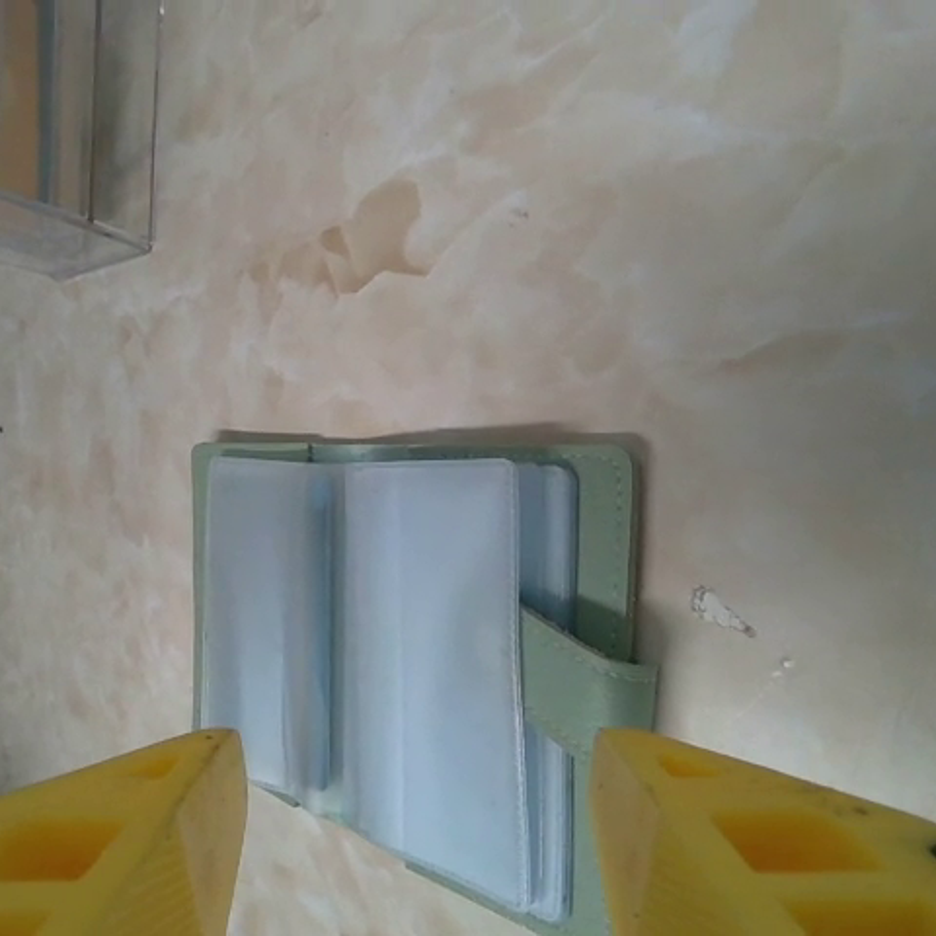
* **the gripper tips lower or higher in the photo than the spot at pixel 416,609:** lower
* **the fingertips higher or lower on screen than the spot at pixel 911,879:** higher
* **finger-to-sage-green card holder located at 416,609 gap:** 0.086 metres
